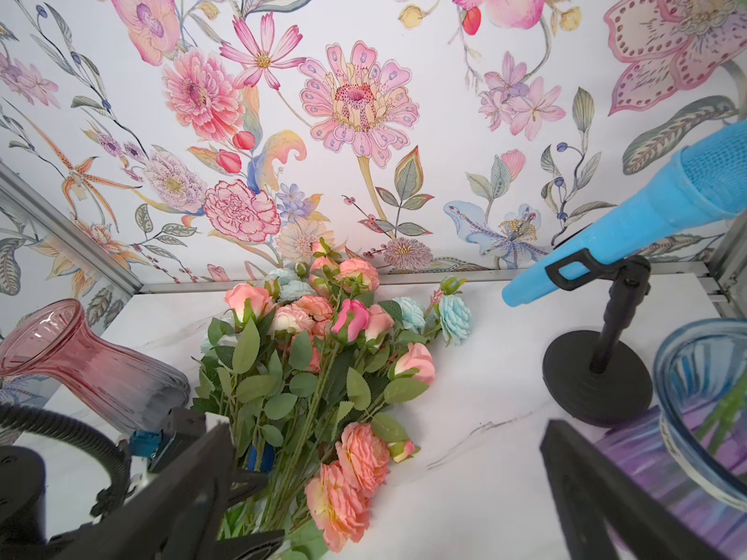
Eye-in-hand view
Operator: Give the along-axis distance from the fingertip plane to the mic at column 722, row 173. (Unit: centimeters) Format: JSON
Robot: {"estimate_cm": 12.1}
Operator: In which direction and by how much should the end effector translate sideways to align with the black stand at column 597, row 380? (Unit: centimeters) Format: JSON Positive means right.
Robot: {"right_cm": 24.9}
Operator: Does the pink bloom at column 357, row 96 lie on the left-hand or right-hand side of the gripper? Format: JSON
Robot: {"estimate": "left"}
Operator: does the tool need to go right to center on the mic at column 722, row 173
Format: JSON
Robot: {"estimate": true}
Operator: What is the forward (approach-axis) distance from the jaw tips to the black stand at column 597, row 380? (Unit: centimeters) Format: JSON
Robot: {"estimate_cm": 21.7}
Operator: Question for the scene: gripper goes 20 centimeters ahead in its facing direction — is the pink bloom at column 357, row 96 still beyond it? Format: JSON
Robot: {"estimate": true}
